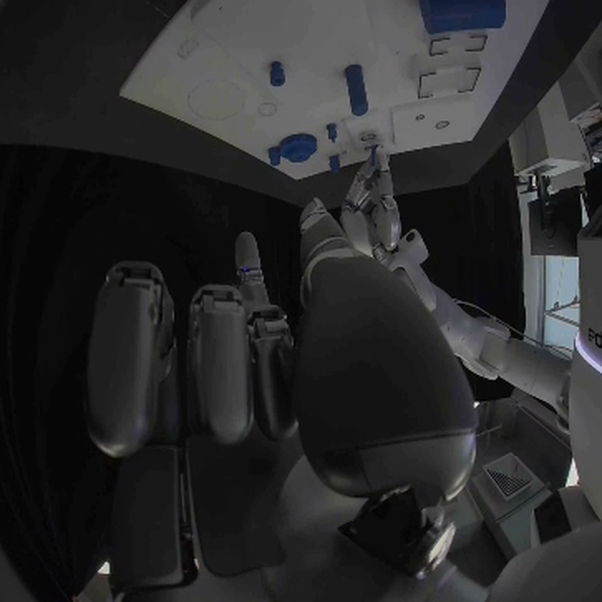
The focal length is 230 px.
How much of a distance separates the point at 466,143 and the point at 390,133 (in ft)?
0.634

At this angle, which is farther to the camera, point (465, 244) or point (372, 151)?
point (465, 244)

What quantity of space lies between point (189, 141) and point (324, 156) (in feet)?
0.778

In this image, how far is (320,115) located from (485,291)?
1407 millimetres

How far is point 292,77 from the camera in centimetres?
16.5

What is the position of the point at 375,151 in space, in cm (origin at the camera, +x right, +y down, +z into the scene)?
(13.1, -20.5, 33.9)

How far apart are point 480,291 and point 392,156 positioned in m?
1.178

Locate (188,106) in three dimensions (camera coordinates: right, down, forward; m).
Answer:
(-0.125, -0.169, 0.189)

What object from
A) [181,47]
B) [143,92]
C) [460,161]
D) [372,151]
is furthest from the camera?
[460,161]

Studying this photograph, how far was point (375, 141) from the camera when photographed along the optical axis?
320 mm

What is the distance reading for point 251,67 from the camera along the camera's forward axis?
14.5 cm

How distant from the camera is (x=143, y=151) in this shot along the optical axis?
248 mm

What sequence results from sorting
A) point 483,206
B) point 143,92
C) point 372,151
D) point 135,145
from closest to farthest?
point 143,92 → point 135,145 → point 372,151 → point 483,206

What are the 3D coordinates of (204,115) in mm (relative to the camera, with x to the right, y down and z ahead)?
(-114, -173, 211)

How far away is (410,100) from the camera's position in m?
0.219

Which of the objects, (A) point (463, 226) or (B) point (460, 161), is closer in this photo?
(B) point (460, 161)

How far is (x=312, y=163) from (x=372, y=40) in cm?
28.2

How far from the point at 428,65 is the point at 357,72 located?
74 millimetres

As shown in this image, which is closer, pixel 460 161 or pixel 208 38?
pixel 208 38

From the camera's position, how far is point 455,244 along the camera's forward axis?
3.688 feet

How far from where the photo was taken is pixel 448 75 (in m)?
0.148

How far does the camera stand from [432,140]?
0.314m

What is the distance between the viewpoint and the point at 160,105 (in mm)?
172
